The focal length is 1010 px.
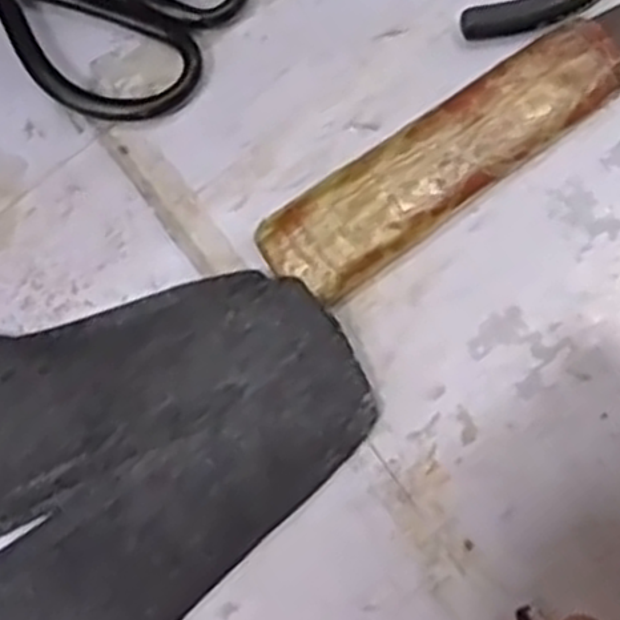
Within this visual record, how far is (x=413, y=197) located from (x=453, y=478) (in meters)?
0.10

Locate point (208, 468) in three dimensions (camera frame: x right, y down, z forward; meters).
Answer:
(-0.036, 0.055, 0.377)

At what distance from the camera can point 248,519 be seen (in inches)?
14.71

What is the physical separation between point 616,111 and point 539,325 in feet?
0.31

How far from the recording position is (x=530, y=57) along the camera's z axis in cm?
38.3

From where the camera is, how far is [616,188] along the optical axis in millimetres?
387

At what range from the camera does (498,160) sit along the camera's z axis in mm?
379

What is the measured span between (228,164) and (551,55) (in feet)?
0.45

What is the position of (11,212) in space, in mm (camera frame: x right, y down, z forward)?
(-120, -41, 415)

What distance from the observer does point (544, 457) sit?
0.38 metres

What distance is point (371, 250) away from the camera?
0.38 meters

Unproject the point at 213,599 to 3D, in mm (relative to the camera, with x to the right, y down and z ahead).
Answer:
(-33, 100, 382)

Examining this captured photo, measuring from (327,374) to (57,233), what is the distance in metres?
0.13

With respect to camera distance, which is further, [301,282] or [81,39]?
[81,39]

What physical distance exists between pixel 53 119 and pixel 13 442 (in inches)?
5.10

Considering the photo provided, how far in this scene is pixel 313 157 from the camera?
40.4 centimetres

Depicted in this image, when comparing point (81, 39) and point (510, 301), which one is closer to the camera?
point (510, 301)

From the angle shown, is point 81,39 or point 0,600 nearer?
point 0,600

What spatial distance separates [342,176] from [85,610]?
6.95 inches

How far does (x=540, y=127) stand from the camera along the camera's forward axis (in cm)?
37.8

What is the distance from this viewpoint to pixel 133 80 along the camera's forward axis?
41.6 centimetres
